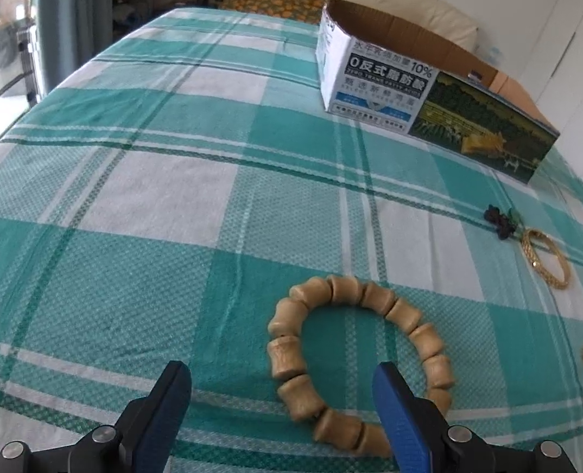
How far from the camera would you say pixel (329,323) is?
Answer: Around 15.1 cm.
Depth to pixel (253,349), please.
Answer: Around 13.4 cm.
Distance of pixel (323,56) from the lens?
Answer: Around 34.0 cm.
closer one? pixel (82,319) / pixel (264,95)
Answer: Pixel (82,319).
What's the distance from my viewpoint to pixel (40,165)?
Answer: Around 17.7 cm.
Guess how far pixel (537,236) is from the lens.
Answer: Around 27.1 cm.
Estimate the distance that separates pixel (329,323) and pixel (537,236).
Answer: Around 26.2 cm.
